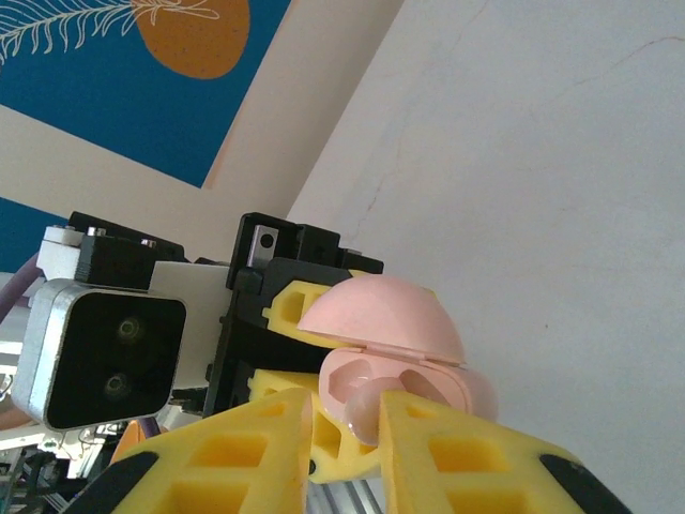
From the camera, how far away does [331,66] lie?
680 millimetres

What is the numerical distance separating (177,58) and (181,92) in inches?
1.80

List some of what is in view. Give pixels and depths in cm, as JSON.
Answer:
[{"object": "case", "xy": [428, 377], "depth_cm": 9.9}]

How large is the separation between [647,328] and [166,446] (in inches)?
10.61

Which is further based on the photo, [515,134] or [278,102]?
[278,102]

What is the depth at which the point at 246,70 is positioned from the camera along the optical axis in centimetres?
63.2

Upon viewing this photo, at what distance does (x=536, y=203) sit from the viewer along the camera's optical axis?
325 millimetres

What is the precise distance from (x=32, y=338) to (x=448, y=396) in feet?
0.400

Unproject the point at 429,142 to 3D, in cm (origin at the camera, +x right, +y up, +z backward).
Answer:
(9.6, 12.3, -45.3)

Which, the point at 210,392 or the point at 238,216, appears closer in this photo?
the point at 210,392

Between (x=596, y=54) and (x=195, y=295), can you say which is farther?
(x=596, y=54)

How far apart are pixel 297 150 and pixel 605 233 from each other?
53.3cm

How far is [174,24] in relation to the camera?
22.49 inches

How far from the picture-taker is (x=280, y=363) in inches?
6.75

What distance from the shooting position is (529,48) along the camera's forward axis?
0.383 metres

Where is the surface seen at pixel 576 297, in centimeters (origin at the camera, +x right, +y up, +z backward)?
(15.7, -2.7, -27.8)

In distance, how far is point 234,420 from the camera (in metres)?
0.074

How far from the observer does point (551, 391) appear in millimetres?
271
